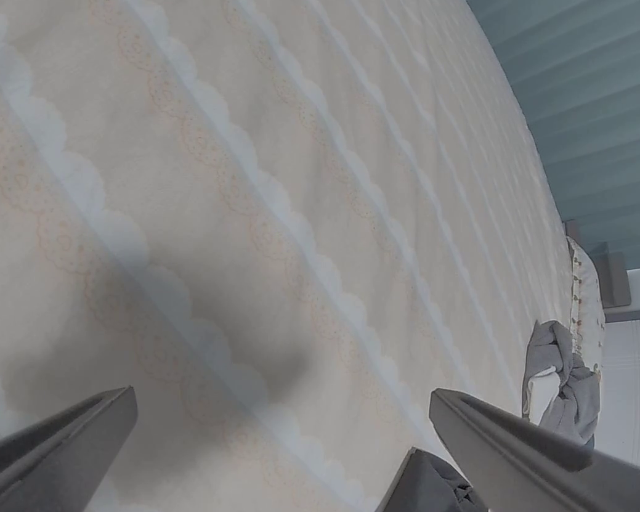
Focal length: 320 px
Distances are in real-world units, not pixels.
d(point 283,178, point 36,64): 13.2 cm.
point 175,294 depth: 12.3 cm.
point 289,35 range from camera: 19.3 cm.
depth excess of point 283,178 over point 102,352: 7.2 cm.
camera-to-point 36,64 distance: 8.7 cm.
